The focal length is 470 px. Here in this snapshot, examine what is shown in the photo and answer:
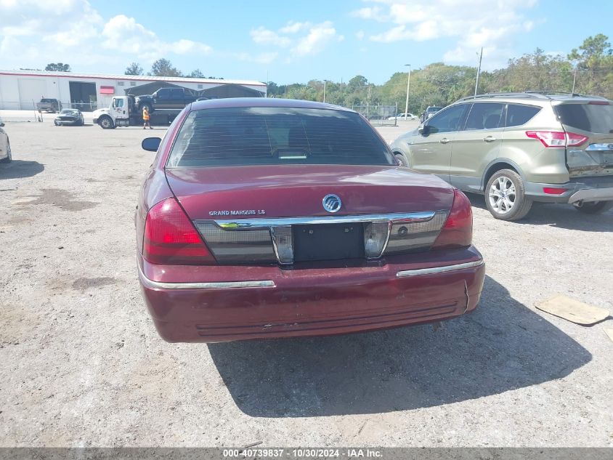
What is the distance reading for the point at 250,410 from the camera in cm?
262

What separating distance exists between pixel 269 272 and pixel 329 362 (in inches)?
38.6

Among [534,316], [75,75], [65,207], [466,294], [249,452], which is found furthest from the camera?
[75,75]

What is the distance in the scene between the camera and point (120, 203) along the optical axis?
25.9ft

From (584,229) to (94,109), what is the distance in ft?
192

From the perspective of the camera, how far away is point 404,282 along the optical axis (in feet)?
8.50

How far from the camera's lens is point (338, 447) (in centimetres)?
233

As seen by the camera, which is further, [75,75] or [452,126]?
[75,75]

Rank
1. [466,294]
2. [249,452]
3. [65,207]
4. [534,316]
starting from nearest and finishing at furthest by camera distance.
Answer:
[249,452], [466,294], [534,316], [65,207]

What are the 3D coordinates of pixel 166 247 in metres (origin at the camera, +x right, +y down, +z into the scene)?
(-0.73, 0.09, 2.47)

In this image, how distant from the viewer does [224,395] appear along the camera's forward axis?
9.03ft

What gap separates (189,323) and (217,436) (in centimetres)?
59

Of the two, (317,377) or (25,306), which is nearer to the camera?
(317,377)

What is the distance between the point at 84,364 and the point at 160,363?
0.48 metres

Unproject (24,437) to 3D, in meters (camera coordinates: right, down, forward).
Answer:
(-1.41, 1.04, 2.35)

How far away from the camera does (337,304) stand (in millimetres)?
2498

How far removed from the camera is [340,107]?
13.6 ft

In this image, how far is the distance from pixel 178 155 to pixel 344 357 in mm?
1778

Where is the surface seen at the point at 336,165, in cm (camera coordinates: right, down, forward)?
(21, -45, 327)

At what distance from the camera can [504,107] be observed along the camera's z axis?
7.25m

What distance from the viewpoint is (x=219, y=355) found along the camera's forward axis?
319 centimetres

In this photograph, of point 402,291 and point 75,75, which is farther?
point 75,75

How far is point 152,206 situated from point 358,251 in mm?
1156
